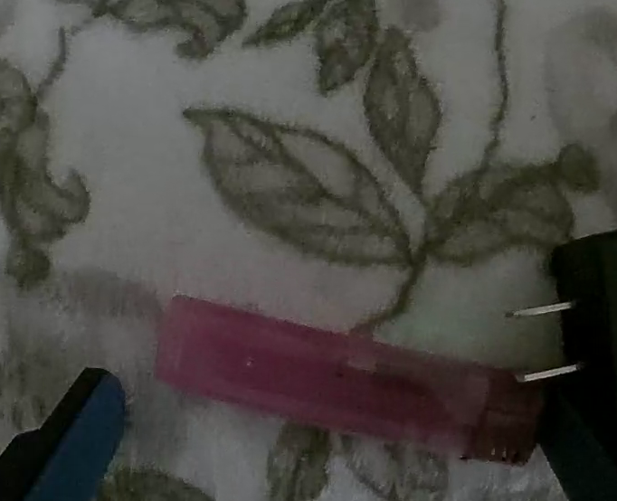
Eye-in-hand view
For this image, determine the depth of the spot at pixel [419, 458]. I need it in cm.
About 11.1 cm.

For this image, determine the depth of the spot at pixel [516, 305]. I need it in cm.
About 11.4 cm.

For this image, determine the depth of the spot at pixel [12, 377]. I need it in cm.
About 11.9 cm.

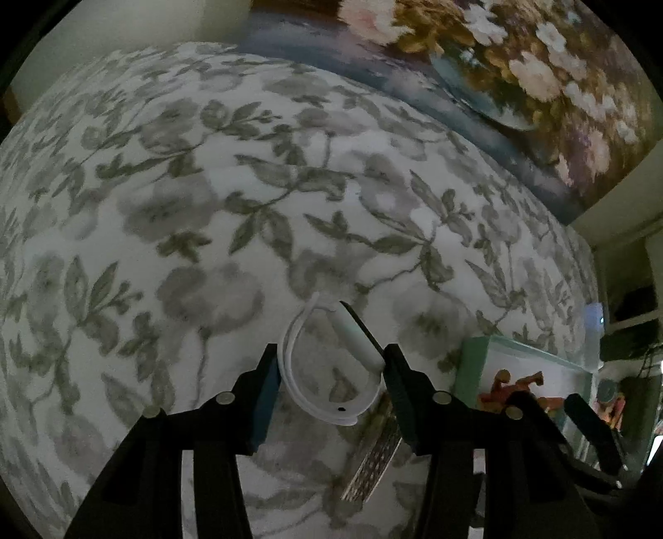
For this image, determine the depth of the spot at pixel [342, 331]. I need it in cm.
About 10.8 cm.

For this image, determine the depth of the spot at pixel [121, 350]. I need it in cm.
About 11.6 cm.

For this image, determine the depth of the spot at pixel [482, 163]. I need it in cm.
About 25.7 cm.

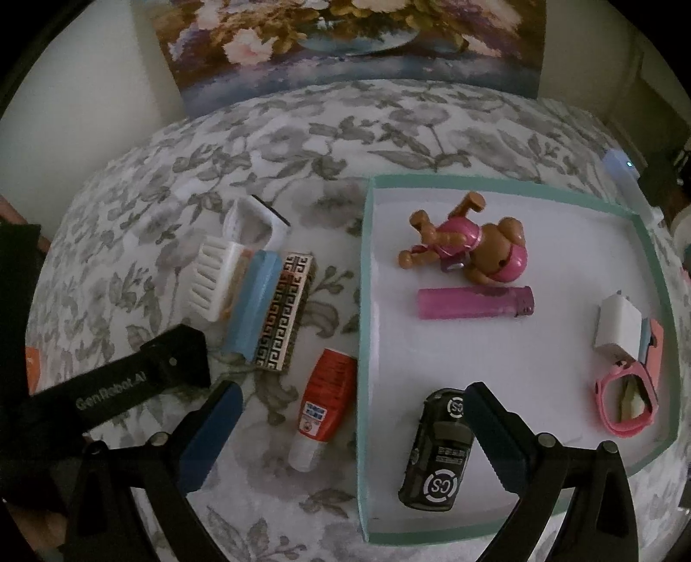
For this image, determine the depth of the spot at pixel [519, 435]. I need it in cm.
About 6.4 cm.

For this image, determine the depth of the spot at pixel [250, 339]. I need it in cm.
About 14.4 cm.

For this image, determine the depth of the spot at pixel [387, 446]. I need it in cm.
About 13.9 cm.

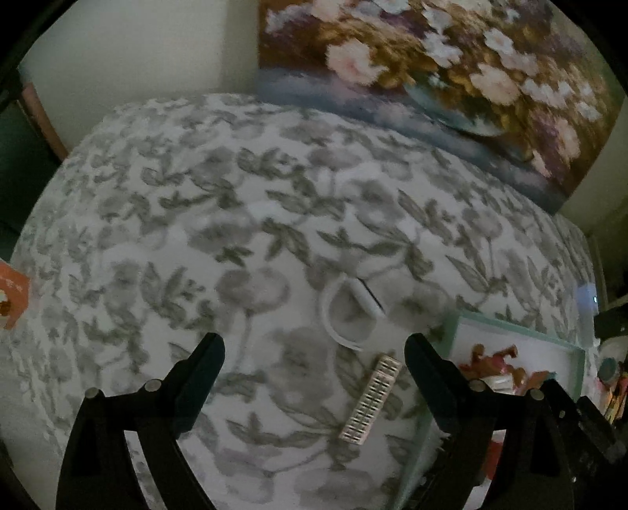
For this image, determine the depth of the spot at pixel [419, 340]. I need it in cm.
About 10.1 cm.

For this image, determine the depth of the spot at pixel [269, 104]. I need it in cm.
About 32.7 cm.

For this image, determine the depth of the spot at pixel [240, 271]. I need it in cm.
About 21.9 cm.

